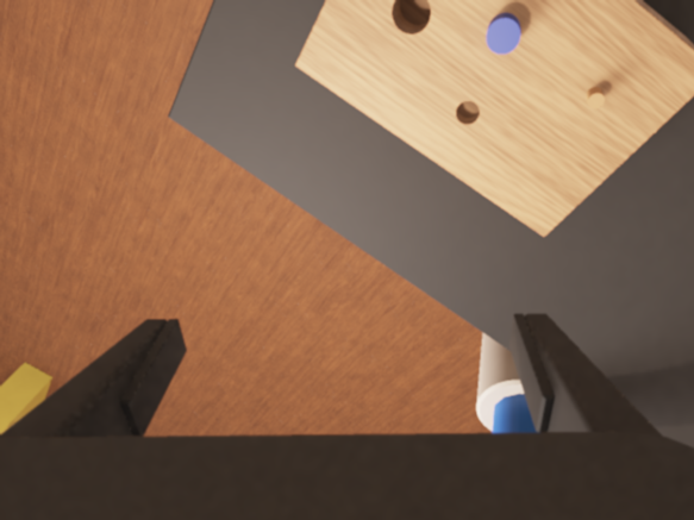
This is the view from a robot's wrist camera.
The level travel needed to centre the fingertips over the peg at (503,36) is 1.2 inches.
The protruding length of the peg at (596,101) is 0.4 inches.
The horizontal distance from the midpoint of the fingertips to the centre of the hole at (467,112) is 1.1 inches.
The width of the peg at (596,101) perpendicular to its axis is 0.3 inches.
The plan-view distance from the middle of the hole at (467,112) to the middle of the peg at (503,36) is 1.8 inches.
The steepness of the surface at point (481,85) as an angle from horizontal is 0 degrees.
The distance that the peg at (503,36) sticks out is 0.5 inches.
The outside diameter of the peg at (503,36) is 0.6 inches.
